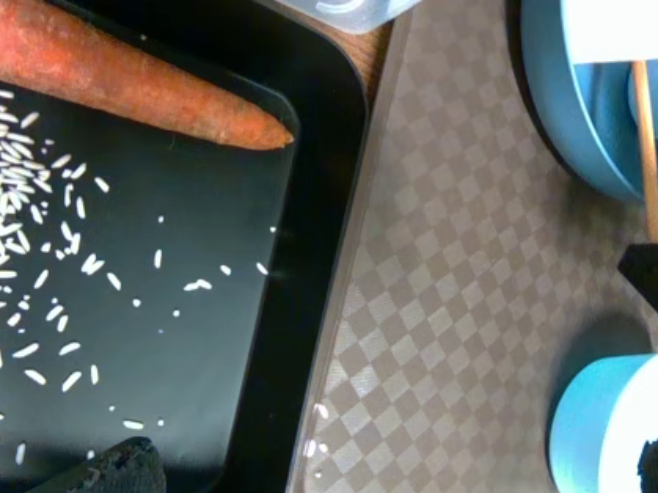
If the image is cropped to the columns between its right edge and the light blue cup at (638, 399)'s center, is the carrot's center inside the crop?
no
Is it correct to say that the light blue cup sits nearer to the camera than the carrot?
no
Seen from the camera, which direction should I sweep my arm to get from the carrot over to the light blue cup: left or right?
right
